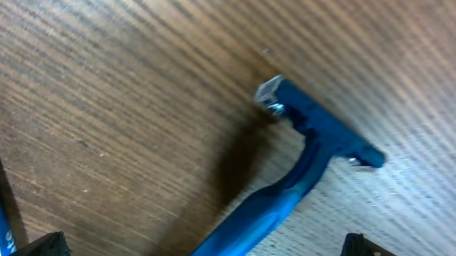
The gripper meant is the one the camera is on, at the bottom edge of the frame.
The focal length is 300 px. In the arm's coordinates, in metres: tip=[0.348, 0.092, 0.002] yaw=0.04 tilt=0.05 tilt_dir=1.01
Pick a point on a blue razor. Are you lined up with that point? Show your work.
Blue razor: pixel (332, 140)
Where the gripper would land: (202, 241)
Offset right in the picture ≈ 0.035 m
Offset up in the picture ≈ 0.036 m
Picture right, in the arm's axes = (cos(yaw), sin(yaw)) = (cos(0.04), sin(0.04)) = (0.999, 0.040)
Picture up, in the arm's axes = (-sin(yaw), cos(yaw)) = (-0.040, 0.999)
Move = offset right * picture right + offset up * picture up = 0.035 * (0.999, 0.040) + 0.036 * (-0.040, 0.999) = (0.034, 0.037) m
Target = tip + move = (0.348, 0.092) + (0.034, 0.037) = (0.382, 0.129) m
Length of the move = sqrt(0.034^2 + 0.037^2) = 0.050 m
Lined up (within 0.02 m)? 0.050 >= 0.02, so no
